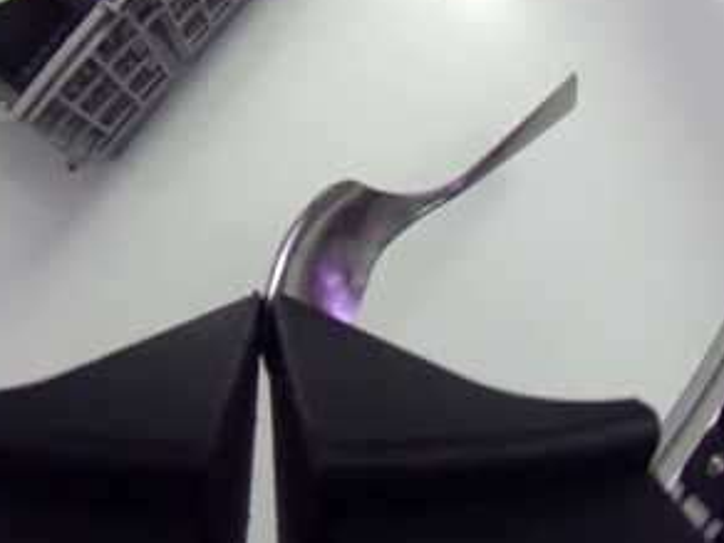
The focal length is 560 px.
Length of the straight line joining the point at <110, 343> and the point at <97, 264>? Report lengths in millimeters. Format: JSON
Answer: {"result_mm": 41}
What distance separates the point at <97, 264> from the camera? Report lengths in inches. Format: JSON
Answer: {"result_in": 10.2}
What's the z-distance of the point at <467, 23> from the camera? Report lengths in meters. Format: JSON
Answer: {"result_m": 0.280}
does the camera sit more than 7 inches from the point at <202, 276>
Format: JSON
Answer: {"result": true}
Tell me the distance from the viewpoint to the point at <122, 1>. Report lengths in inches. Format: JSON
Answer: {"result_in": 5.6}
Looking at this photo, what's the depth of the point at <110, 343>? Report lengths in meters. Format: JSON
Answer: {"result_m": 0.261}
